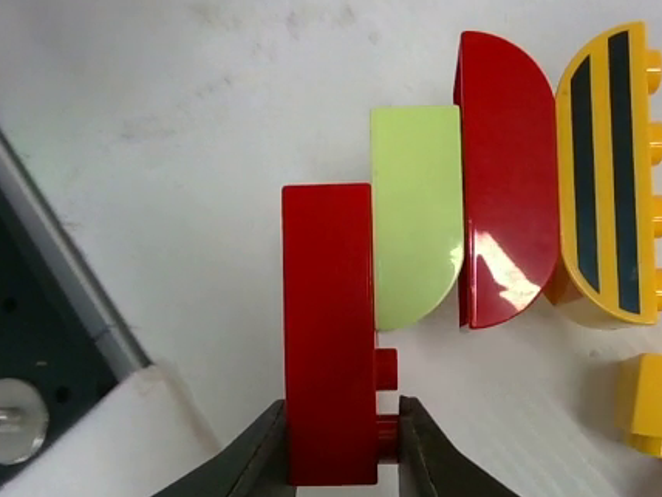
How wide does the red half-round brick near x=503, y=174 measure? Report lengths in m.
About 0.019 m
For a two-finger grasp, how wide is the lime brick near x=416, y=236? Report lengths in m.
About 0.018 m
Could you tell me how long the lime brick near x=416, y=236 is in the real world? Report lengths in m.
About 0.044 m
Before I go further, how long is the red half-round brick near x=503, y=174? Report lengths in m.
About 0.058 m
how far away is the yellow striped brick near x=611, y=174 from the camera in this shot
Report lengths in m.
About 0.124 m
